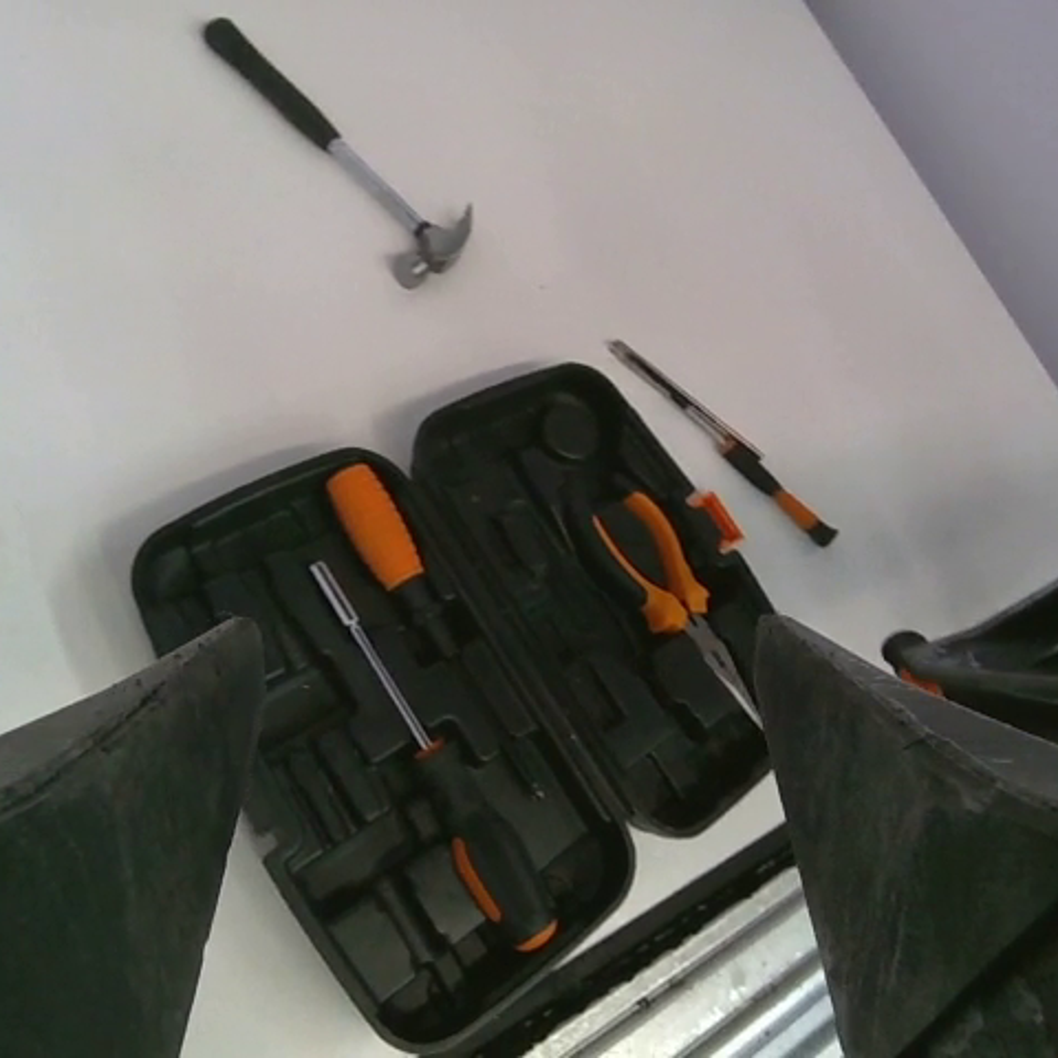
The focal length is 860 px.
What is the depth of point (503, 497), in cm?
47.9
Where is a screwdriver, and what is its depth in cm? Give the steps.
Pixel: (737, 450)
Edges: (618, 339), (831, 538)
Size in the image = sqrt((831 - 618)^2 + (538 - 339)^2) = 291 px
Physical size: about 19.2 cm
Distance = focal length * physical size / size in the image = 860 * 19.2 / 291 = 56.7 cm
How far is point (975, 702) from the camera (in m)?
0.275
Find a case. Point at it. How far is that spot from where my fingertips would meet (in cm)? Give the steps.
Where the fingertips would meet: pixel (507, 638), depth: about 14.9 cm
Case: pixel (594, 726), depth: about 42.0 cm
Forward = object depth - fingertip depth = 42.0 - 14.9 = 27.1 cm
Right of the fingertips: about 3.8 cm
Down from the fingertips: about 7.7 cm
Total distance = sqrt(forward^2 + right^2 + down^2) = sqrt(27.1^2 + 3.8^2 + 7.7^2) = 28.4 cm
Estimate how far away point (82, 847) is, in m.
0.087
